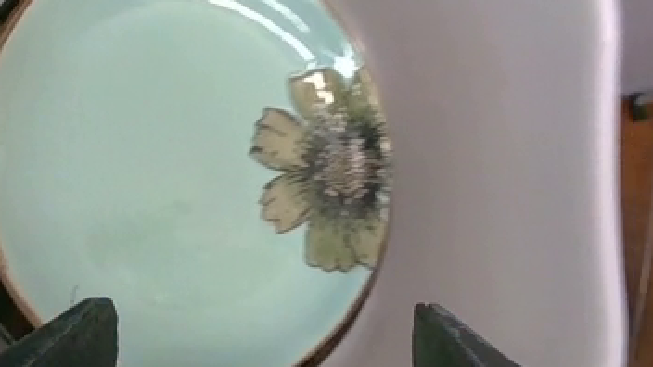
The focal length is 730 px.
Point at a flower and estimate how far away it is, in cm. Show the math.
Location: (331, 147)
Edge pixels: (320, 69), (320, 267)
Span in pixels = 267 - 69 = 198 px
True span: about 9.7 cm
Depth = focal length * true span / span in pixels = 730 * 9.7 / 198 = 35.8 cm
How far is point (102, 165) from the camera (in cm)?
29.3
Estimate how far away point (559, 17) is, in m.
0.333
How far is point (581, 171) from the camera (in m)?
0.327
